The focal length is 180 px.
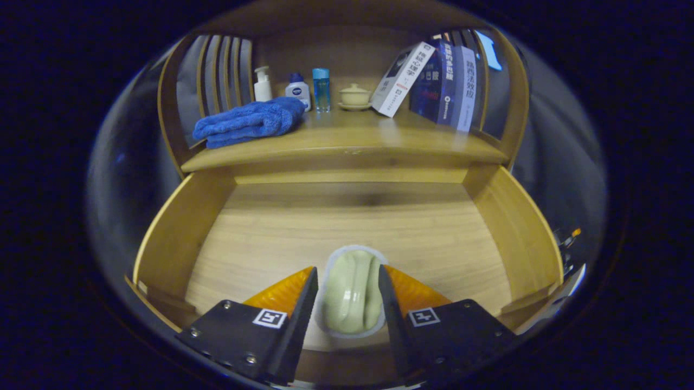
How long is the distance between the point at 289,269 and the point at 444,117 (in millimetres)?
432

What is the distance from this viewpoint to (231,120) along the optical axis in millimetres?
190

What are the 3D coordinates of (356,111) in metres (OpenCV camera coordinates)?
(0.013, -0.251, 0.379)

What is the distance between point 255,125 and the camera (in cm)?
20.8

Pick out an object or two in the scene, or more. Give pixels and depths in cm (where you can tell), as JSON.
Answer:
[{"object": "open drawer", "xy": [178, 232]}, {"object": "blue towel", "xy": [249, 122], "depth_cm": 19.7}, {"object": "clear wrap", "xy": [352, 290]}, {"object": "bottles", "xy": [297, 89], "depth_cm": 33.8}]

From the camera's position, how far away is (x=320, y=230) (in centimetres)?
25.3

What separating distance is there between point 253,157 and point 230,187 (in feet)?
0.58

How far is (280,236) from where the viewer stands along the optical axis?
0.792 feet

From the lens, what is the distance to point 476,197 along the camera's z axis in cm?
28.8

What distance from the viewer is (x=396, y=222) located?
264 mm

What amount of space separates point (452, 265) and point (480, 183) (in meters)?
0.19

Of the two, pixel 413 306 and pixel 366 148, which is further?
pixel 366 148

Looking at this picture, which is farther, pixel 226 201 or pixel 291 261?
pixel 226 201

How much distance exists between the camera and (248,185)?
1.080 feet

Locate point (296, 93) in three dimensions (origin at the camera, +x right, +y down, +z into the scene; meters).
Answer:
(-0.135, -0.308, 0.344)

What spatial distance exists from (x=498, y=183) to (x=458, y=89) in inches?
9.07

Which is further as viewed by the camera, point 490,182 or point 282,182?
point 282,182

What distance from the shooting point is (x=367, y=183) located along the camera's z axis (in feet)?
1.11
